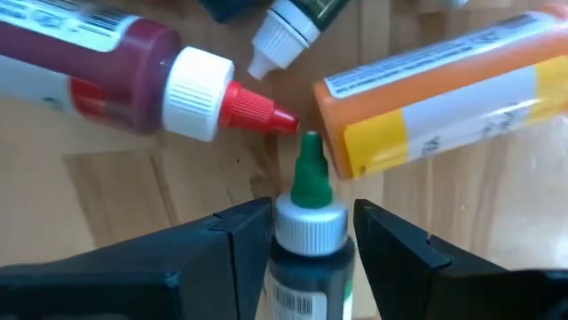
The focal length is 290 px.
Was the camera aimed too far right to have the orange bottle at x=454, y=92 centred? no
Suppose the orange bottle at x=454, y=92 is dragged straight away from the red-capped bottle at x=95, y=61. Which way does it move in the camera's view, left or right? right
